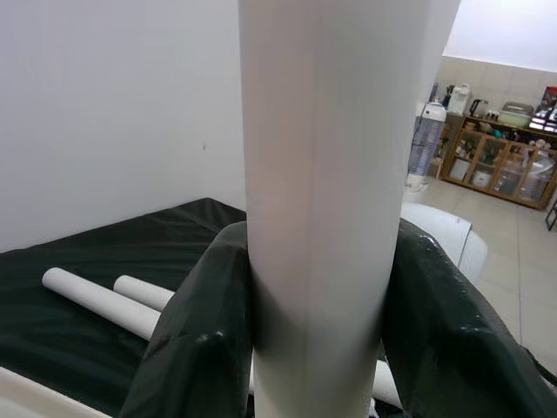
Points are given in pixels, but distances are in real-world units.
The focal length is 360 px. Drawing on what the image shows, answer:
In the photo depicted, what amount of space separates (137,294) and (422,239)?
42.7 centimetres

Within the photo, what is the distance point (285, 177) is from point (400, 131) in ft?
0.070

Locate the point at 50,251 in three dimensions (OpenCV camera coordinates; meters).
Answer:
(-0.340, 0.062, 0.512)

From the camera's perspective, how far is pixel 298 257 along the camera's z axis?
6.3 cm

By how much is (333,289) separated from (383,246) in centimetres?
1.2

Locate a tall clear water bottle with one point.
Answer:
(426, 143)

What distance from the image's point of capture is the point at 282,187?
0.061 meters

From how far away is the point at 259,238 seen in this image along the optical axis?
67 millimetres

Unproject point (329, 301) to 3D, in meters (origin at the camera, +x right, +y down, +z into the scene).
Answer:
(0.009, 0.017, 0.065)

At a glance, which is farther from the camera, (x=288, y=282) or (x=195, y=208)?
(x=195, y=208)

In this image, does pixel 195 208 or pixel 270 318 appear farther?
pixel 195 208

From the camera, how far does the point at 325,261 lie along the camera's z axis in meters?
0.062

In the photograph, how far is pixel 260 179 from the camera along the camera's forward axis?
6.3 centimetres

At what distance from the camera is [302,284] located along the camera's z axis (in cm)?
6.4

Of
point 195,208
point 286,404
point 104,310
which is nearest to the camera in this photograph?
point 286,404

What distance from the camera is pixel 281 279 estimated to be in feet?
0.215

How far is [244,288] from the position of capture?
66mm
